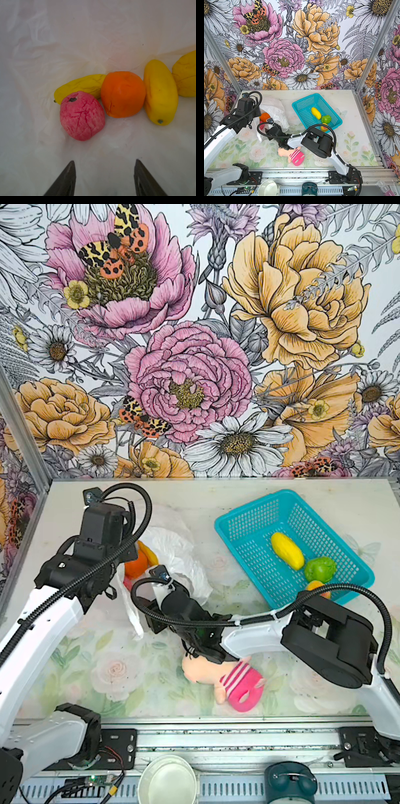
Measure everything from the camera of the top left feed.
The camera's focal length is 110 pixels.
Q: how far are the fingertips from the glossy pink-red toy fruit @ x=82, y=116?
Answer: Estimated at 2.8 in.
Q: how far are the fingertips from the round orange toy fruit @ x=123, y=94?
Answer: Estimated at 3.8 in.
